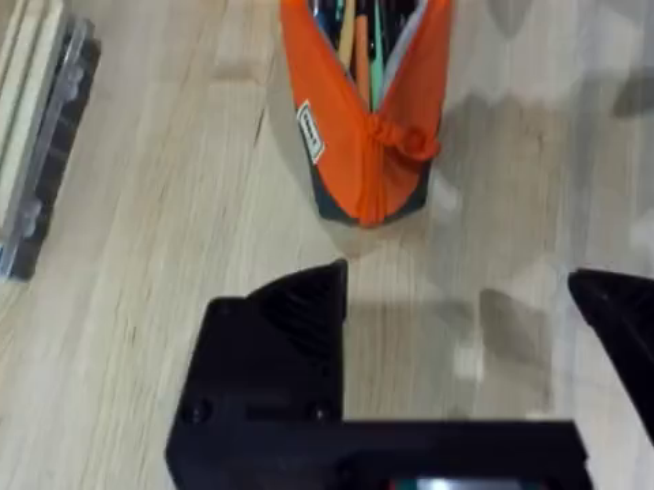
Prompt: Order the spot at pixel (53, 287) and the bag at (365, 123) by distance to the camera: which is closest? Answer in a sentence.
Response: I'd say the bag at (365, 123).

Prompt: Tell me how far into the scene the spot at pixel (100, 238) sits, measured from the camera. Tell me briefly.
Response: About 370 mm from the camera.

Prompt: what is distance of the spot at pixel (315, 140) to the camera
Tell me briefly.
Response: Estimated at 330 mm.

Prompt: How much distance separates the camera from the spot at pixel (117, 259)? Answer in a sentence.
Response: Its depth is about 366 mm.

Prompt: distance from camera to the spot at pixel (493, 319)? Tell me briefly.
Response: Close to 339 mm.

